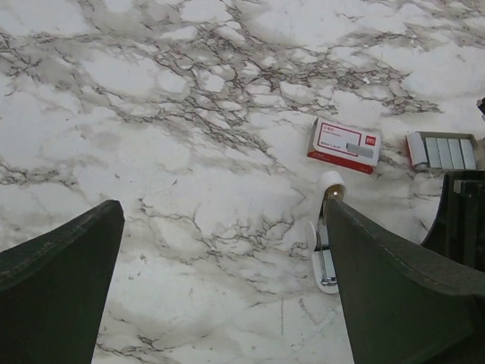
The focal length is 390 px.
Input: The red-and-white box at pixel (343, 146) sits on which side of the fingers, left or right?
Output: right
Input: How far is the red-and-white box at pixel (343, 146) in front of your fingers, counting only the direction they point? No need to be exact.
Output: about 0.18 m
